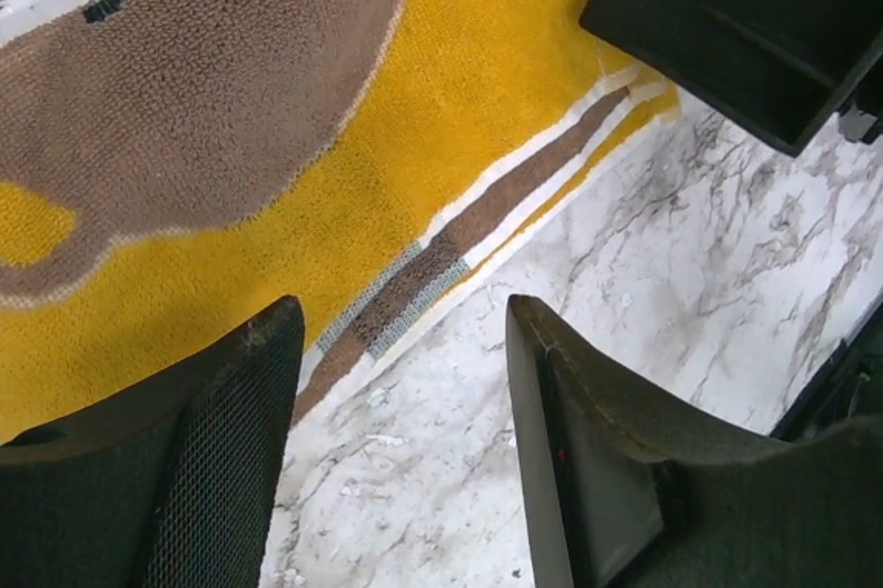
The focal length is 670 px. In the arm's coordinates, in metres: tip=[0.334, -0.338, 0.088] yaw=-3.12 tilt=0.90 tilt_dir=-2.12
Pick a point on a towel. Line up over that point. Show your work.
Towel: pixel (296, 122)
Spot straight below the gripper: (300, 264)
Gap right in the image ~ -0.001 m
Gap up in the image ~ 0.042 m
Image right, in the arm's axes = (cos(yaw), sin(yaw)) = (cos(-3.12), sin(-3.12)) = (-1.000, -0.022)
Image up, in the arm's axes = (-sin(yaw), cos(yaw)) = (0.022, -1.000)
Move = gap right * image right + gap up * image up = -0.001 * (-1.000, -0.022) + 0.042 * (0.022, -1.000) = (0.002, -0.042) m
Target = tip + move = (0.334, -0.338) + (0.002, -0.042) = (0.336, -0.380) m
Distance to move = sqrt(0.002**2 + (-0.042)**2) = 0.042 m
Lined up already (within 0.02 m)? 0.042 >= 0.02, so no
